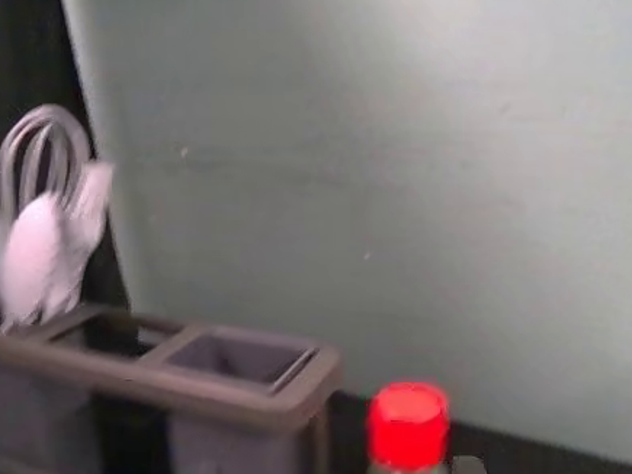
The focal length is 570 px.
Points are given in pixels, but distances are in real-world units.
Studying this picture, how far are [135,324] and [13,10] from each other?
29.73 inches

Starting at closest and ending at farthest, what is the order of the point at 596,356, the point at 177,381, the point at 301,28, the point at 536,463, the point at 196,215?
the point at 177,381, the point at 536,463, the point at 596,356, the point at 301,28, the point at 196,215

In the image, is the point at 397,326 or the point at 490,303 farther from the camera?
the point at 397,326

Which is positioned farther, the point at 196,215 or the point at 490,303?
the point at 196,215

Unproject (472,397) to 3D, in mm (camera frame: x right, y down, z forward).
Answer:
(223, 229, 810)

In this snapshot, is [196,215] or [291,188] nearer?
[291,188]

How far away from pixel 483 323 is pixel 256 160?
15.82 inches

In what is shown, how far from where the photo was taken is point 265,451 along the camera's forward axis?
25.1 cm

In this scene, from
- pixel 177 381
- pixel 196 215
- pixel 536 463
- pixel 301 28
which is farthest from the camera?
pixel 196 215

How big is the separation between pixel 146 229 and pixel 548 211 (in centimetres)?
65.9

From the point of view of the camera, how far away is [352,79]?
0.768m

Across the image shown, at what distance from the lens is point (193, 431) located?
0.264 metres

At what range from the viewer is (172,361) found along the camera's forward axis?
271 millimetres

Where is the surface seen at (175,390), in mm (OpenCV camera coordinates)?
(-63, 68, 250)

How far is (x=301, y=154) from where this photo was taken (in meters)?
0.830

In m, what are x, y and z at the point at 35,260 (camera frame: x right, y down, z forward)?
(-0.142, 0.012, 0.284)

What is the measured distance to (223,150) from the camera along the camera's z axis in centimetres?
88.9

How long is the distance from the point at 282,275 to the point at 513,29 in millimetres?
468

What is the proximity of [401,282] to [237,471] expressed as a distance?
576 mm

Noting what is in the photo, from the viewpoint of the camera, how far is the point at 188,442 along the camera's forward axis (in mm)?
268

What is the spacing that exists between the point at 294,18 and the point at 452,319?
462 mm

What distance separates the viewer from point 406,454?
22.8cm

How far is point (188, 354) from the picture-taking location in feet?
0.929
